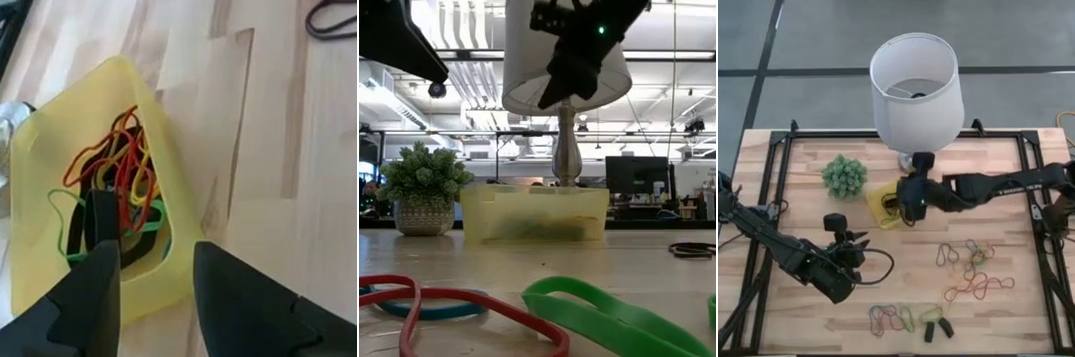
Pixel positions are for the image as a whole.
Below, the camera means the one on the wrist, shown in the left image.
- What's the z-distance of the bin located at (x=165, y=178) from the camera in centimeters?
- about 26.7 centimeters
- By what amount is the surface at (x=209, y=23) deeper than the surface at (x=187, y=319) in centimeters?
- about 11.5 centimeters
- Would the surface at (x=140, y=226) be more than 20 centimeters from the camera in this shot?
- yes
